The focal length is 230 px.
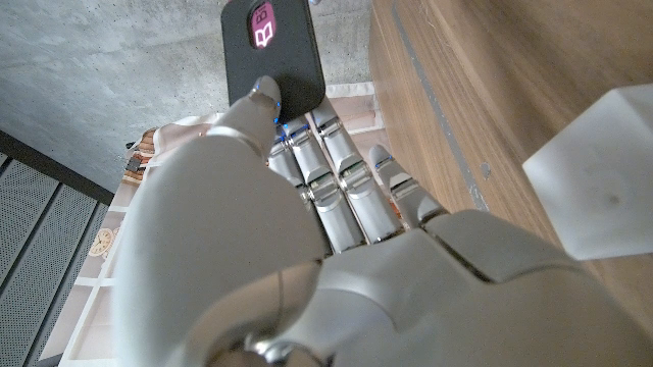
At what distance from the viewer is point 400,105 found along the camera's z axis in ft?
1.670

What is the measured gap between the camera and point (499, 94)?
0.723 feet

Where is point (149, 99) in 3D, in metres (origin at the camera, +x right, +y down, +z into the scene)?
(-0.664, -0.320, 0.876)

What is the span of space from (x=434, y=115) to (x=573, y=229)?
0.278 m

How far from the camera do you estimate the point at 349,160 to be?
0.121 m

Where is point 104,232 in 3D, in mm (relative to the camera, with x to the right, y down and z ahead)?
(-626, 115, 656)

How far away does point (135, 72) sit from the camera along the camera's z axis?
0.790m

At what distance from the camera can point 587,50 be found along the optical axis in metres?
0.144

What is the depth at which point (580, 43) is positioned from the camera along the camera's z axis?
148 mm

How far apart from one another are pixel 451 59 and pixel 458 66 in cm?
2.0

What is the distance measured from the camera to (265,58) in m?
0.142

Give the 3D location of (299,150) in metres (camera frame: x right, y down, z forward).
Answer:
(-0.013, -0.021, 0.131)

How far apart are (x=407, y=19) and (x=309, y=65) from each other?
405mm

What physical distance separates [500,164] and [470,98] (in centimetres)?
8.2

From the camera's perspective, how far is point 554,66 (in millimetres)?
166

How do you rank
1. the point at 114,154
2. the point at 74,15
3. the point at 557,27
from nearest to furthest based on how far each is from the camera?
the point at 557,27, the point at 74,15, the point at 114,154

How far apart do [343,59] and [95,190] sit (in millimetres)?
1487

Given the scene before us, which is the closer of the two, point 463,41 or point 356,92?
point 463,41

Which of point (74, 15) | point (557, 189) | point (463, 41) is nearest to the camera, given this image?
point (557, 189)

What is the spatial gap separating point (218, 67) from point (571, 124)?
917 millimetres

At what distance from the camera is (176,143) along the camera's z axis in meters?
0.808

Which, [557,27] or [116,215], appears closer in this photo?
[557,27]

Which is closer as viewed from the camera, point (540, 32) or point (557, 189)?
point (557, 189)
